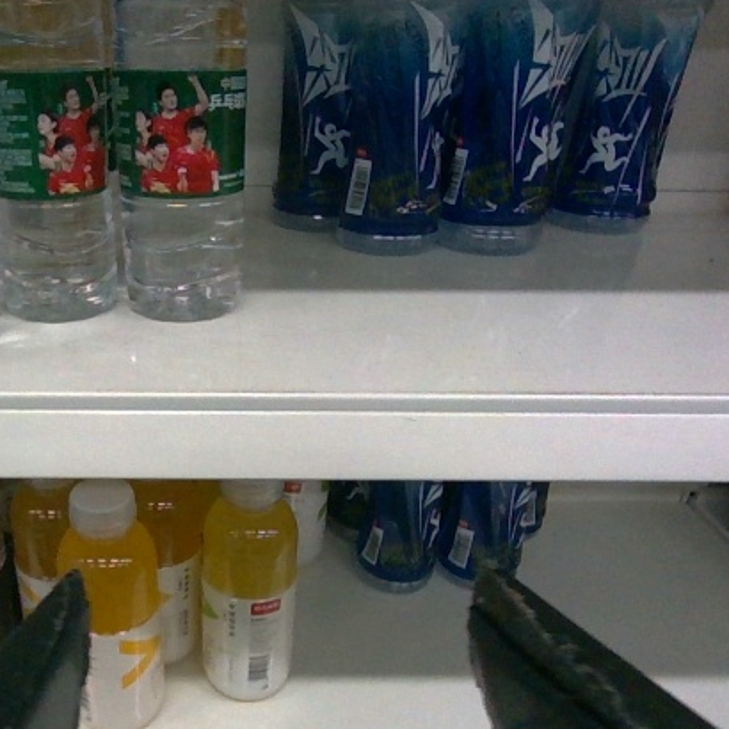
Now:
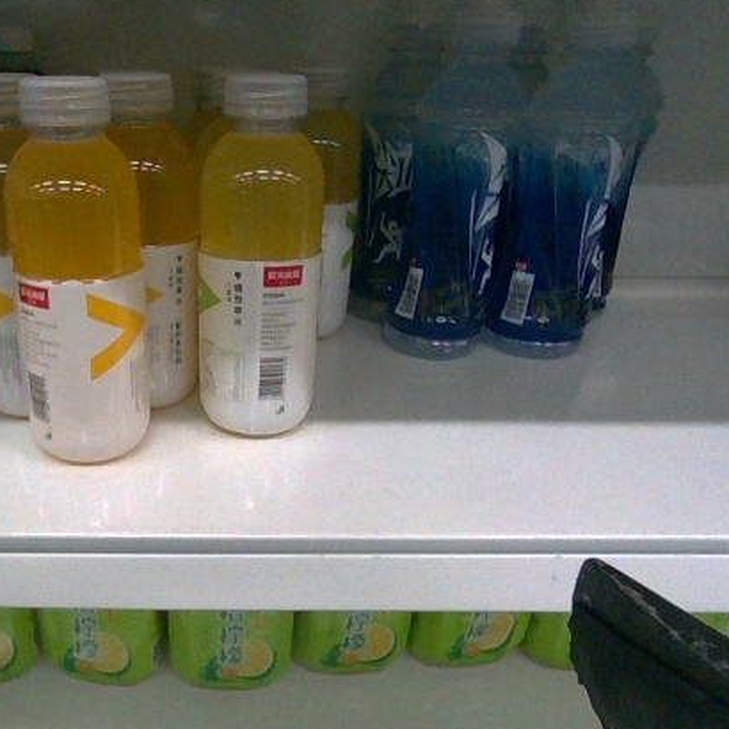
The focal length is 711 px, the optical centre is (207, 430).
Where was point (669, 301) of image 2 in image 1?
[596, 513]
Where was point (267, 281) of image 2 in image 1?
[254, 612]
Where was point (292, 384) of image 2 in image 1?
[274, 668]
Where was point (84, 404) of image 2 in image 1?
[116, 703]
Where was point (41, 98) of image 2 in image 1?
[87, 516]
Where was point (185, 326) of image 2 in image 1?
[191, 613]
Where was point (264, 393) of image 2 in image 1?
[252, 678]
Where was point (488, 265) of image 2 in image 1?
[436, 524]
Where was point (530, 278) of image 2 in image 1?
[470, 534]
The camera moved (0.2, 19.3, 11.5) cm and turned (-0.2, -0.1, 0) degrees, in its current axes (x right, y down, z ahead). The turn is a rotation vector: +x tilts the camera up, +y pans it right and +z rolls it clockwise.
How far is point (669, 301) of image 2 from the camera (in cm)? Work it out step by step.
In image 1: (596, 513)
Lens distortion: small
With the camera's turn undone = (596, 513) rotated by (0.2, 0.1, 0) degrees = (597, 511)
Disparity in y = 511 - 301 = 210 px
Pixels from centre = 511 - 430 = 81 px
Depth = (focal length · move down - pixels from centre · move ahead) / disparity = (711 · 19.3 - 81 · 11.5) / 210 = (13722.3 - 931.5) / 210 = 12790.8 / 210 = 60.9 cm
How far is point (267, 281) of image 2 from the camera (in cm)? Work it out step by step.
In image 1: (254, 612)
Lens distortion: small
With the camera's turn undone = (254, 612) rotated by (0.2, 0.1, 0) degrees = (255, 609)
Disparity in y = 609 - 281 = 328 px
Pixels from centre = 609 - 430 = 179 px
Depth = (focal length · move down - pixels from centre · move ahead) / disparity = (711 · 19.3 - 179 · 11.5) / 328 = (13722.3 - 2058.5) / 328 = 11663.8 / 328 = 35.6 cm
